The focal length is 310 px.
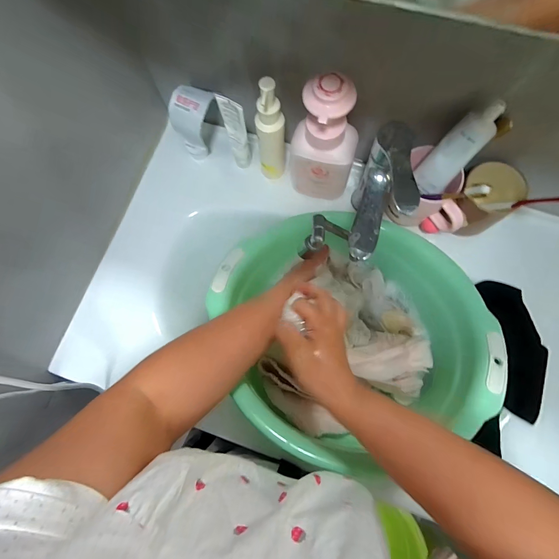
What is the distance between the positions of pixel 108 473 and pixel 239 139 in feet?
1.49

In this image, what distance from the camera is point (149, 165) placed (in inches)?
22.18

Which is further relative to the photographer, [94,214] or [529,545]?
[94,214]

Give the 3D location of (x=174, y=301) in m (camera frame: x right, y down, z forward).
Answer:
(-0.184, 0.039, 0.549)

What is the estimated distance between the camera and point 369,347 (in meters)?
0.46

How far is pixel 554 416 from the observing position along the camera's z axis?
1.450ft

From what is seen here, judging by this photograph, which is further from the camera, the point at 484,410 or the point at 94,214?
the point at 94,214

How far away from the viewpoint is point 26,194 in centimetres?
46.7

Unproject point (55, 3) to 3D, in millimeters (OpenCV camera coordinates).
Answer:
(-266, -328, 375)

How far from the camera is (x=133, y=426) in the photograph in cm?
24.3

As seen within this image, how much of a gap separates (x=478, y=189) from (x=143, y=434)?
416 millimetres

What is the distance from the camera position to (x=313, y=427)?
1.360 ft

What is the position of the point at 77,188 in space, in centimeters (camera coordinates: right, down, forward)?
(-34.5, -15.6, 53.6)

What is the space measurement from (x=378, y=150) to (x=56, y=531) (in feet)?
1.43

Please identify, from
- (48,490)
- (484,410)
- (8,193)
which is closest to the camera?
(48,490)

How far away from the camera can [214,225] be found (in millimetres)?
563

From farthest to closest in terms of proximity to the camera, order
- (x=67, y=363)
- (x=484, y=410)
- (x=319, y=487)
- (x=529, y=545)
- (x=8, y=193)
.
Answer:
(x=67, y=363)
(x=8, y=193)
(x=484, y=410)
(x=319, y=487)
(x=529, y=545)

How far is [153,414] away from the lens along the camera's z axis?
10.16 inches

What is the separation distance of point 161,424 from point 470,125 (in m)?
0.45

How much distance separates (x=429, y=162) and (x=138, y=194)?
0.47m

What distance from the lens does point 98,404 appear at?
0.823ft

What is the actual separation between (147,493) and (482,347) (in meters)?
0.41

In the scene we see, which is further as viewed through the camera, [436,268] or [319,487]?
[436,268]
